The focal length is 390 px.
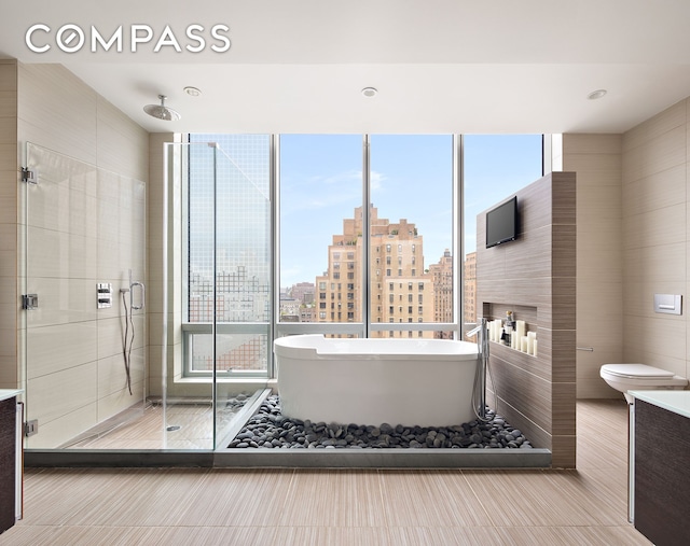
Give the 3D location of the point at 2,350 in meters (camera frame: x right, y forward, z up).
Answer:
(-2.04, 2.32, -0.46)

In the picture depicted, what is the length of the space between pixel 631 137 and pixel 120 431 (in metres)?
5.02

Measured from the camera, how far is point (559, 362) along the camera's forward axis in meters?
2.36

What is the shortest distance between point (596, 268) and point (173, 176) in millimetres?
3868

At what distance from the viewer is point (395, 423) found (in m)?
2.83

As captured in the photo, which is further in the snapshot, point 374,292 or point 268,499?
point 374,292

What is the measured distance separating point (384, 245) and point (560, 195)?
199cm

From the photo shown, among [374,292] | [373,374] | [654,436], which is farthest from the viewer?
[374,292]

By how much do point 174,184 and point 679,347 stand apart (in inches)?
158

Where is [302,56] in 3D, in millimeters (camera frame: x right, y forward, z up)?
(-251, 2299, 1279)

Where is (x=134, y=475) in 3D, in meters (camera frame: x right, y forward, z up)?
(-1.26, 2.32, -1.21)

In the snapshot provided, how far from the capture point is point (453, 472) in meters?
2.35

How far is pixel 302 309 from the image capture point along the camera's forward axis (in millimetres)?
4133

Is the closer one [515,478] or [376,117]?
[515,478]

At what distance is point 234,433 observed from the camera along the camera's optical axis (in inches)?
109

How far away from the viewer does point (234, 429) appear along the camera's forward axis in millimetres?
2791

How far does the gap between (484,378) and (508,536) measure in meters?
1.27

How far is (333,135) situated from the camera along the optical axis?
13.5ft

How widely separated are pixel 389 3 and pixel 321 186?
236 cm

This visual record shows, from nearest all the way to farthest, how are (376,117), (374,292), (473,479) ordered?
(473,479), (376,117), (374,292)

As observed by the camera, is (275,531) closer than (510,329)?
Yes

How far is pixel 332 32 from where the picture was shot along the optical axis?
2078 mm

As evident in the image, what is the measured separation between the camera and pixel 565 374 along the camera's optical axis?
236cm
